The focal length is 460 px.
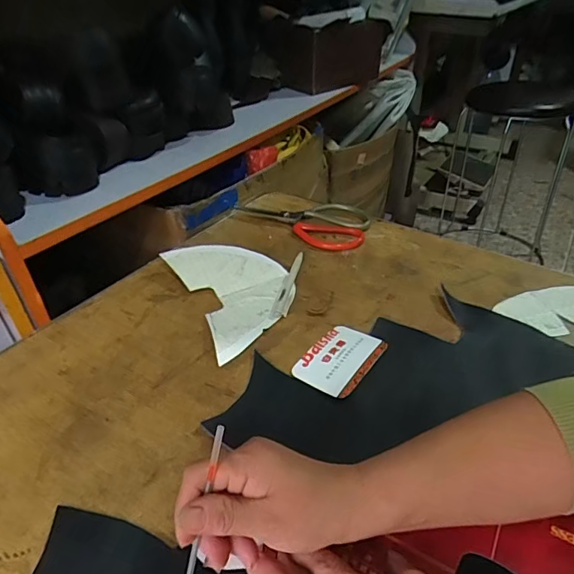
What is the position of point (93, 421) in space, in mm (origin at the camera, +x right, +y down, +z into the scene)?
(-169, 118, 399)

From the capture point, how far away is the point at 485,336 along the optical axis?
0.470 metres

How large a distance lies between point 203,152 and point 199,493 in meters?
0.625

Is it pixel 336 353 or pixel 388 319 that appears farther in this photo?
pixel 388 319

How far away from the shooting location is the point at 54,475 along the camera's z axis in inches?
14.09

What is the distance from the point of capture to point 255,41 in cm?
95.5

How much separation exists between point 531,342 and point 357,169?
0.717m

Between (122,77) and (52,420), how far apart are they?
44.9cm

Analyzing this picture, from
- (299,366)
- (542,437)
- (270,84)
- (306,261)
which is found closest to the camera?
(542,437)

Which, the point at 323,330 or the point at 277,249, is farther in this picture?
the point at 277,249

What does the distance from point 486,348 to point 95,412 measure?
378mm

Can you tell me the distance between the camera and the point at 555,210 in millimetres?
1802

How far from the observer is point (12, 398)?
1.381ft

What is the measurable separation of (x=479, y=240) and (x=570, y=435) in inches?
59.23

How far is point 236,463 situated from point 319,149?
0.765m

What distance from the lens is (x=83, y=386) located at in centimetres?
43.2

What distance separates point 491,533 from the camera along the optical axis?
1.014ft

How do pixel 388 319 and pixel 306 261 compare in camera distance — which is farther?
pixel 306 261

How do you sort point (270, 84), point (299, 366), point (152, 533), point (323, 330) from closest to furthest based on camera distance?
1. point (152, 533)
2. point (299, 366)
3. point (323, 330)
4. point (270, 84)

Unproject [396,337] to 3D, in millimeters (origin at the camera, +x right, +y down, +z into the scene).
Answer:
(113, 53, 474)

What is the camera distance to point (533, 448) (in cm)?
28.0

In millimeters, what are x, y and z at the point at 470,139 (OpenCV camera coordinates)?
(899, -723, 2236)

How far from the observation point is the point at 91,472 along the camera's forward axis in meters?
0.360
